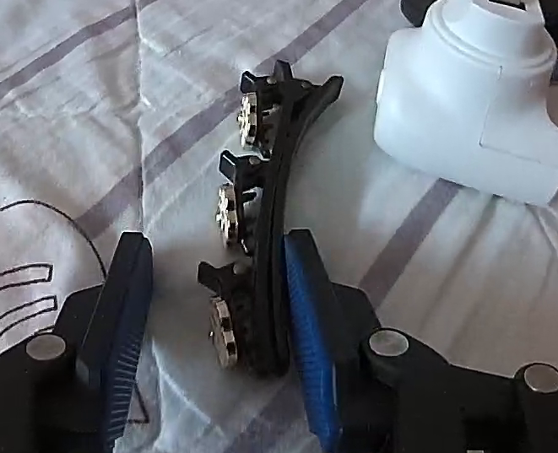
- camera proximity the surface at (197, 87) vs the surface at (237, 398): the surface at (237, 398)
- camera depth of the surface at (121, 99): 0.149 m
- estimated depth of the surface at (197, 186): 0.135 m
- less depth (the surface at (508, 201) vs the surface at (265, 283)): the surface at (265, 283)
- dist the surface at (33, 287) to the surface at (237, 398): 0.054 m
